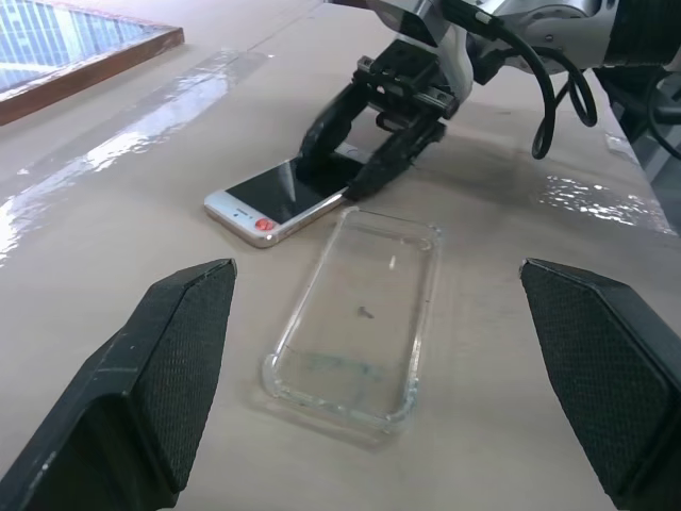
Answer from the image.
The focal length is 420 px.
3 inches of clearance, enough for the case? Reply YES or NO.
YES
Which is more close to camera, the case or the phone? Tell me briefly.
The case is nearer.
Camera-to-red round sticker range? Answer in inches. Tell me briefly.
I'd estimate 8.9 inches.
